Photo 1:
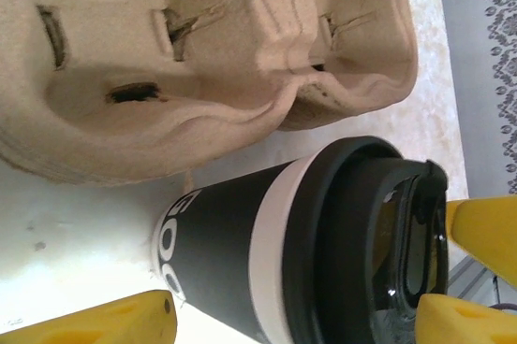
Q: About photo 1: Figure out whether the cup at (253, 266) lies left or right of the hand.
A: left
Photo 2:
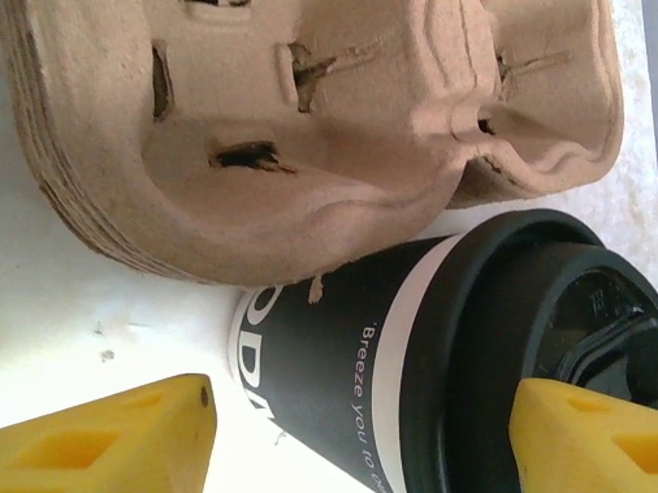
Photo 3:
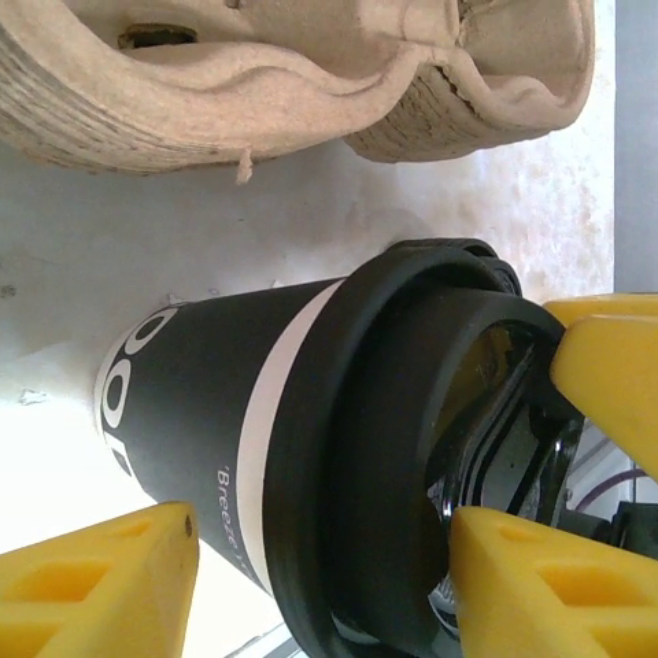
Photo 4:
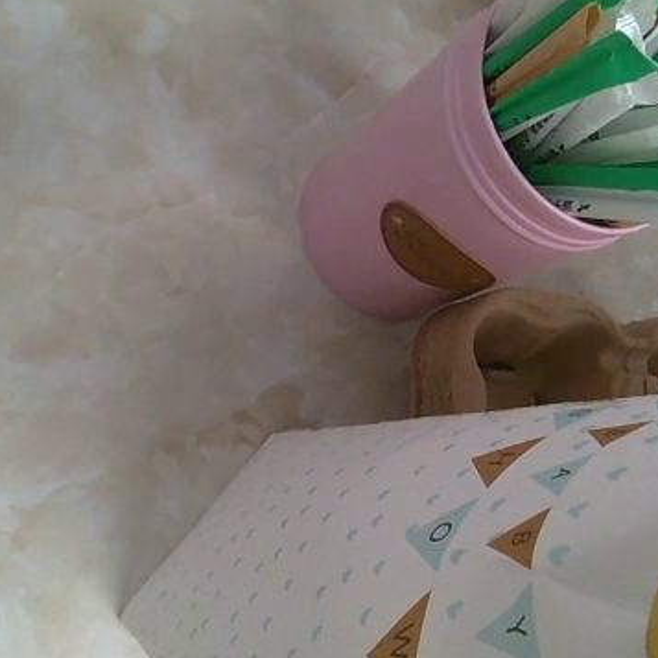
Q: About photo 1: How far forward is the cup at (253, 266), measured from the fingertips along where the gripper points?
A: 0.8 inches
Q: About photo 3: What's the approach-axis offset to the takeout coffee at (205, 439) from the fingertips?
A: 0.7 inches
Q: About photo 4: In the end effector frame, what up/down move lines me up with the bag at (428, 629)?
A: down by 1.9 inches
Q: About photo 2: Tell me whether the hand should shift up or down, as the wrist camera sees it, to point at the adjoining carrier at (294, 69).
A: up
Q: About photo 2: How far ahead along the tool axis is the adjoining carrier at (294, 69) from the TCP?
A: 3.8 inches
